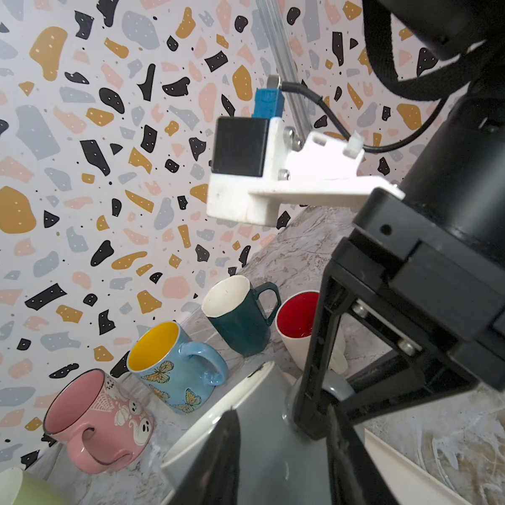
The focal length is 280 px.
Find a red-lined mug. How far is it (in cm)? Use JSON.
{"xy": [296, 312], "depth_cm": 42.7}
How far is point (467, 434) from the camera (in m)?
0.293
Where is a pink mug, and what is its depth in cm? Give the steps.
Position in the image: (97, 419)
Edges: (63, 389), (133, 460)
Apparent size = √((133 − 63)² + (460 − 389)²) = 100 px
Actual size ≈ 13.9 cm
Depth = focal length × actual size ÷ apparent size = 280 × 13.9 ÷ 100 = 38.9 cm
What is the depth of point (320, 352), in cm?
13.2
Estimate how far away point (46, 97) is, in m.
0.446
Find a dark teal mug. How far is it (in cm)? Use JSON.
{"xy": [248, 325], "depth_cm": 43.2}
